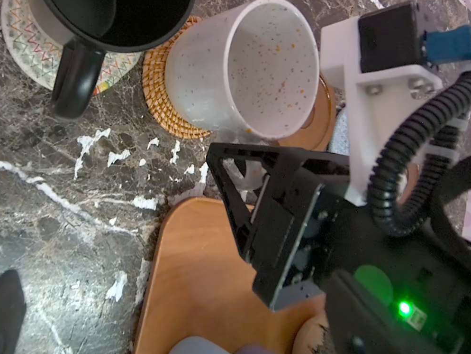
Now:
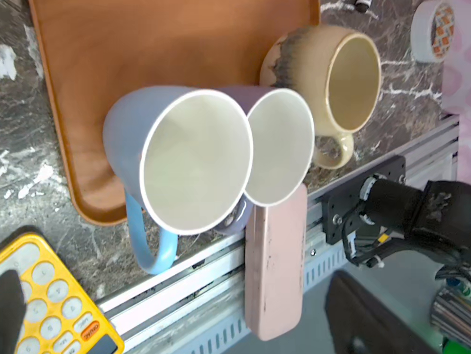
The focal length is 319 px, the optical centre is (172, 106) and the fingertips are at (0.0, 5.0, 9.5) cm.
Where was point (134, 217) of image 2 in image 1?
out of view
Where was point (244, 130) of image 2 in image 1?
out of view
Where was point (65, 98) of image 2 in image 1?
[146, 326]
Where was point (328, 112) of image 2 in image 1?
out of view
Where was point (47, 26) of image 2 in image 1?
[162, 262]
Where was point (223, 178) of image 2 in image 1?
out of view
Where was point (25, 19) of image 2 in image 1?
[145, 253]
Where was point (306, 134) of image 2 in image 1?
out of view
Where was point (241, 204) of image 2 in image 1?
out of view
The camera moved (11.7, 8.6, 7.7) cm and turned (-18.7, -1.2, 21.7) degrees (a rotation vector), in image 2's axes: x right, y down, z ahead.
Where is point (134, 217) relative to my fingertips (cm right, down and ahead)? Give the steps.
Match in image 1: out of view, so can't triangulate
Depth by eye ≈ 23.1 cm
Right of the camera ≈ -2.8 cm
Down from the camera ≈ 7.5 cm
Offset = (right, down, depth) - fingertips = (-2.8, 7.5, 23.1) - (0.0, 5.0, 9.5) = (-2.8, 2.5, 13.6) cm
Between the fingers? no
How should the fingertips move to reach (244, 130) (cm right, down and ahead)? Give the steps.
Match in image 1: out of view, so can't triangulate
Depth by eye ≈ 20.6 cm
Right of the camera = (x - centre x) · depth / focal length = (244 - 172) · 20.6 / 319 = 4.6 cm
Down from the camera = (y - centre y) · depth / focal length = (130 - 106) · 20.6 / 319 = 1.5 cm
Offset = (right, down, depth) - fingertips = (4.6, 1.5, 20.6) - (0.0, 5.0, 9.5) = (4.6, -3.5, 11.1) cm
Between the fingers? no
